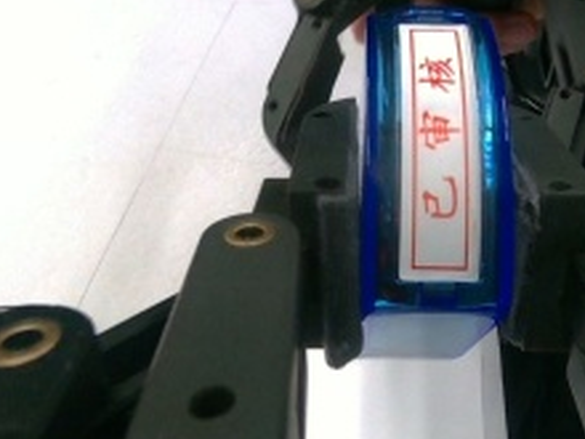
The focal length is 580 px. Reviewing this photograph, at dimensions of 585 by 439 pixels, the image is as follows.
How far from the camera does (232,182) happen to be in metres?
0.341

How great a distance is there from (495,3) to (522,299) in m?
0.151

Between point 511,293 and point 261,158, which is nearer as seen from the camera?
point 511,293

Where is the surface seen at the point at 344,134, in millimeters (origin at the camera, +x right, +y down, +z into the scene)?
(9, -15, 101)

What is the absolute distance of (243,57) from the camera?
42.8cm

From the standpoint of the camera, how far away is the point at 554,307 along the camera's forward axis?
8.5 cm

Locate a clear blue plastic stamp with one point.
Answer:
[434,166]

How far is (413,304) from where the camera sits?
0.089 metres

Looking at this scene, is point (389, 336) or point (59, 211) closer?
point (389, 336)

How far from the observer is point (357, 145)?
0.098 metres

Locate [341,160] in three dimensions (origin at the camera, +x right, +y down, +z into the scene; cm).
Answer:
(0.8, -0.9, 9.1)

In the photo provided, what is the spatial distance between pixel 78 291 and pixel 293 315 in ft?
0.807

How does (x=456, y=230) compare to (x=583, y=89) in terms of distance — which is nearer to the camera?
(x=456, y=230)

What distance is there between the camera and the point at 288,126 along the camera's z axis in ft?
0.541

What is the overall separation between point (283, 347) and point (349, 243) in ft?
0.091

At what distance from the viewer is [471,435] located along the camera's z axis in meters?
0.243

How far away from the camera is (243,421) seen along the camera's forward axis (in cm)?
5.1

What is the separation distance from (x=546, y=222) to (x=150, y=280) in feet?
0.786
